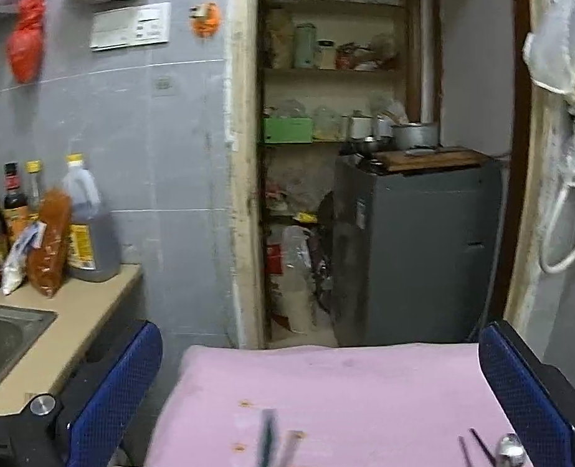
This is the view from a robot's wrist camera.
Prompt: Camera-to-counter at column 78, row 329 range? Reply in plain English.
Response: Looks like 21.3 inches.

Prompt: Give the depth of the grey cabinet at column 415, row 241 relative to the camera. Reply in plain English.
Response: 46.0 inches, roughly.

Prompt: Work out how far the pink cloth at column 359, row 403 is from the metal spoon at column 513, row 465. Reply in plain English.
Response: It comes to 7.4 inches.

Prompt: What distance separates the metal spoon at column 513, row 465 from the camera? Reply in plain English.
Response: It's roughly 11.2 inches from the lens.

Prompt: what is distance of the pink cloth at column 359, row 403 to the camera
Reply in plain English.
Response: Somewhere near 15.9 inches.

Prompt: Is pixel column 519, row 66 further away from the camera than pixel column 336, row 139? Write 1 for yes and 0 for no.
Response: 0

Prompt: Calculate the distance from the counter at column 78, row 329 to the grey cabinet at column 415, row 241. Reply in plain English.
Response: Approximately 38.5 inches.

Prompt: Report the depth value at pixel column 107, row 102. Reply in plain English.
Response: 26.9 inches or so.

